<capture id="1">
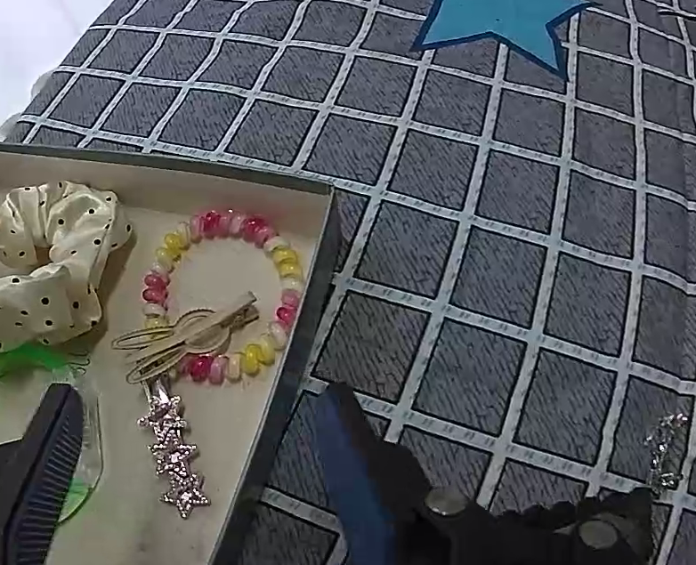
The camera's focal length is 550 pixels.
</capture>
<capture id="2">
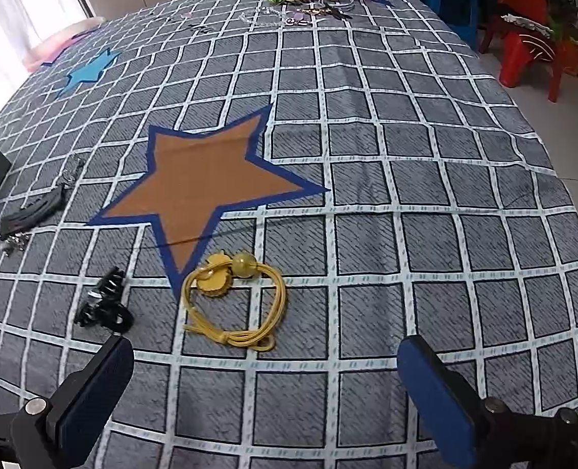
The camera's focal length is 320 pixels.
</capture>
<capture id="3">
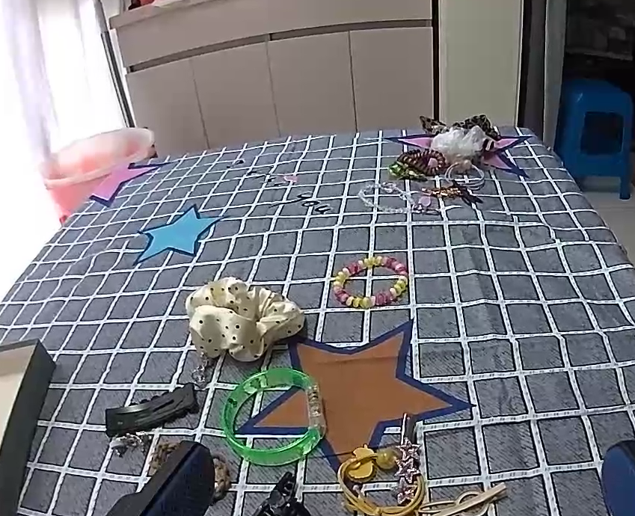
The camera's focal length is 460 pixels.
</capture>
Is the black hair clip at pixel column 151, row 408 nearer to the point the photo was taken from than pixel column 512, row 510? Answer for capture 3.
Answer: No.
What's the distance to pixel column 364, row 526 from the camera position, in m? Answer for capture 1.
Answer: About 0.082 m.
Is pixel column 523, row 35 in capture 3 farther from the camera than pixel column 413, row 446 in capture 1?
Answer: Yes.
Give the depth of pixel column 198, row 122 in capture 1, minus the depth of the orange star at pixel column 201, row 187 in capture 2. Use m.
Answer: 0.060 m.
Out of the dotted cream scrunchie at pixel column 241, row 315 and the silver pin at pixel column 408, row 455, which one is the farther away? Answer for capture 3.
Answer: The dotted cream scrunchie.
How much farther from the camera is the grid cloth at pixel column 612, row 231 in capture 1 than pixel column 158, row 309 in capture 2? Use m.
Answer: 0.060 m.
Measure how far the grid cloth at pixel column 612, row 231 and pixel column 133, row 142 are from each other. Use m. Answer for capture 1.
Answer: About 0.233 m.
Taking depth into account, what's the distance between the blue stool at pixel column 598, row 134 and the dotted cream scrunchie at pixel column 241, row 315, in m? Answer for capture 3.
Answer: About 1.663 m.
